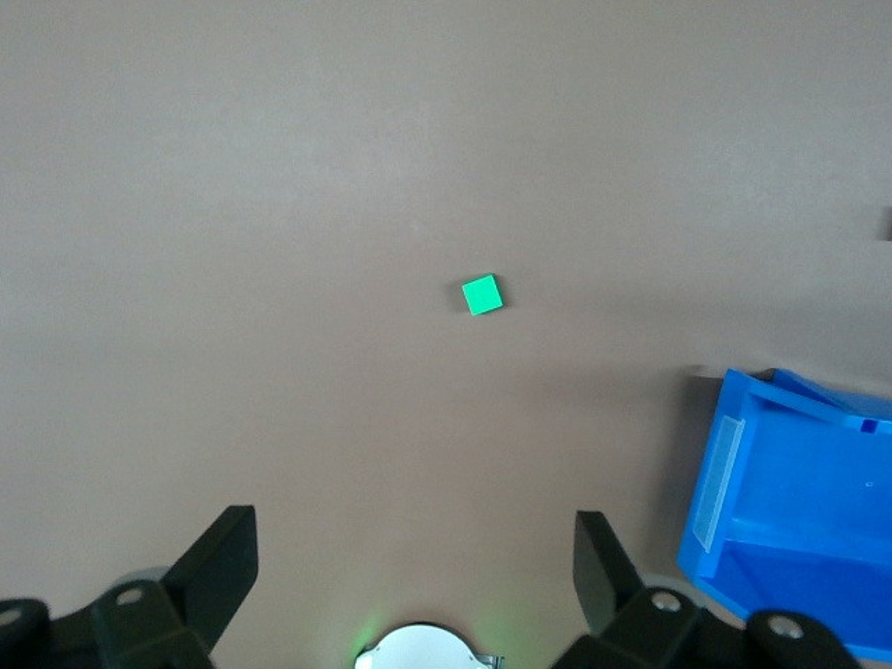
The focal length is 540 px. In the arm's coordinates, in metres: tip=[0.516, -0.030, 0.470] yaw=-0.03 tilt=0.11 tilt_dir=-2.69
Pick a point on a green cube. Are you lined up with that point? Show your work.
Green cube: at (481, 293)
Going straight down, the gripper lands at: (482, 337)
Error right in the picture ≈ 0.000 m
Error up in the picture ≈ 0.052 m
Picture right, in the arm's axes = (cos(yaw), sin(yaw)) = (cos(-0.03), sin(-0.03)) = (1.000, -0.030)
Picture up, in the arm's axes = (-sin(yaw), cos(yaw)) = (0.030, 1.000)
Move = error right × picture right + error up × picture up = 0.000 × (1.000, -0.030) + 0.052 × (0.030, 1.000) = (0.002, 0.052) m
Goal = tip + move = (0.516, -0.030) + (0.002, 0.052) = (0.518, 0.022) m
Distance to move = √(0.002² + 0.052²) = 0.052 m
Lined up (within 0.02 m)? 0.052 ≥ 0.02, so no
